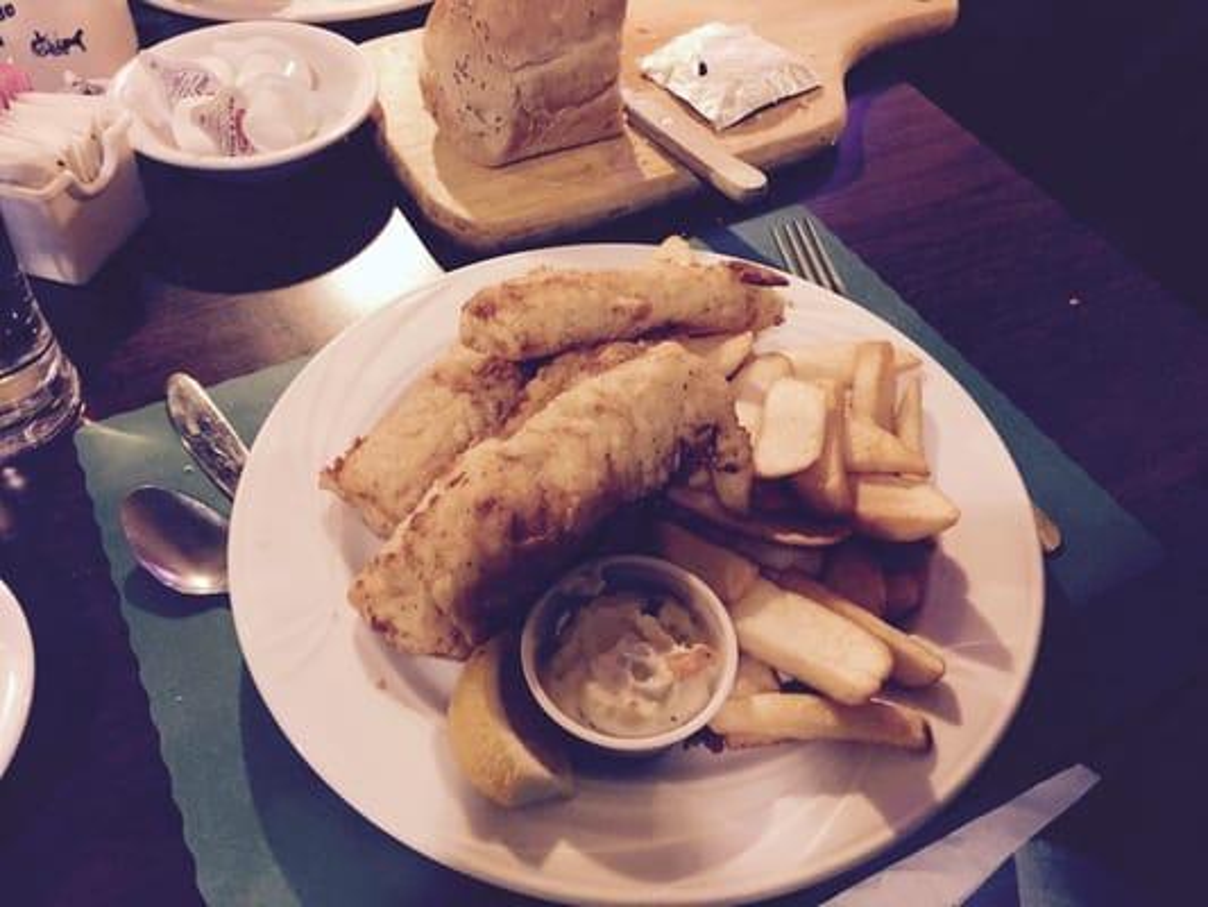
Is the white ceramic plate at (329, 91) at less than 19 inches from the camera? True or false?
False
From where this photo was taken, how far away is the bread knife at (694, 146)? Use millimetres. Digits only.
723
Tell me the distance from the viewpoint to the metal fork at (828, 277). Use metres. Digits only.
0.684
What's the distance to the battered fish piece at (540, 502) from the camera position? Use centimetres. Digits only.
52.4
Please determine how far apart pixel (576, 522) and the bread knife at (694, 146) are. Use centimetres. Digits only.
25.4
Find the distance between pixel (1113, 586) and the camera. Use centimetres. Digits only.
59.0
